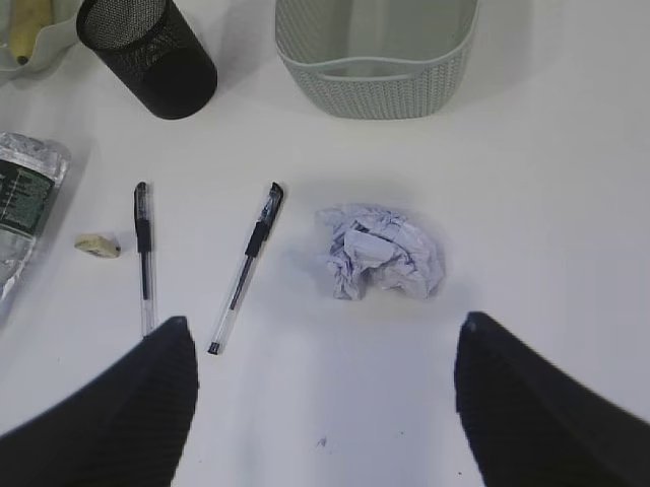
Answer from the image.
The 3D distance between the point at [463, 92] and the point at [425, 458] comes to 29.0 cm.
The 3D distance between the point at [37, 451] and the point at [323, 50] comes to 43.9 cm.
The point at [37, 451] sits 6.7 cm from the camera.
